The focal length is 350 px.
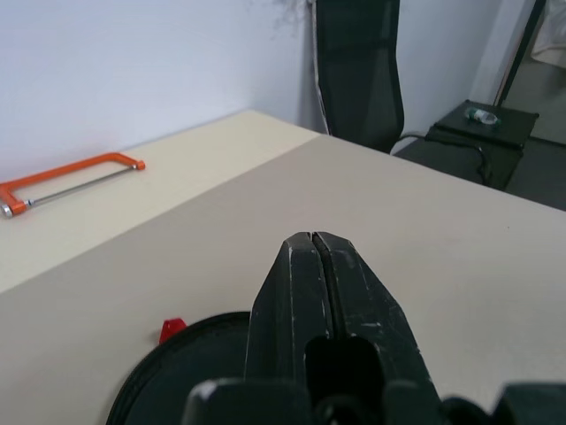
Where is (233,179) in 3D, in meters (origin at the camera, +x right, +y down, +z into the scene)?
(-0.076, -0.054, 0.542)

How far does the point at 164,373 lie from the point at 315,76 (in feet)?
2.73

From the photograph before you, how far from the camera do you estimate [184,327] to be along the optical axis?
27.8 centimetres

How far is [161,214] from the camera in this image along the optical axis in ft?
1.49

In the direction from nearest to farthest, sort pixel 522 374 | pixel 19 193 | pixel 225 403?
pixel 225 403
pixel 522 374
pixel 19 193

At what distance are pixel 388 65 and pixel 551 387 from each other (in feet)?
3.81

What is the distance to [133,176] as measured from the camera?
53.4 centimetres

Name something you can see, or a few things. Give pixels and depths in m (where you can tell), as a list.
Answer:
- orange hacksaw (71,181): 0.511 m
- black chair (355,61)

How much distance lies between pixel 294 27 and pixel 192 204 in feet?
1.96

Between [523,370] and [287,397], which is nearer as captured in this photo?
[287,397]

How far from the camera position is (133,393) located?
23.0 cm

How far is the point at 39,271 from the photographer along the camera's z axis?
36.0cm

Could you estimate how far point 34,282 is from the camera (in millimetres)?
347

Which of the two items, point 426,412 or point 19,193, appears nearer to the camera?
point 426,412

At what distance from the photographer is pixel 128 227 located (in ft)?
1.41

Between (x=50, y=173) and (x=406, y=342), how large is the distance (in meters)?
0.58

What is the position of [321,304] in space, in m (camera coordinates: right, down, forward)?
(0.007, 0.017, 0.064)

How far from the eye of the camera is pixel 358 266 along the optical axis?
7.4cm
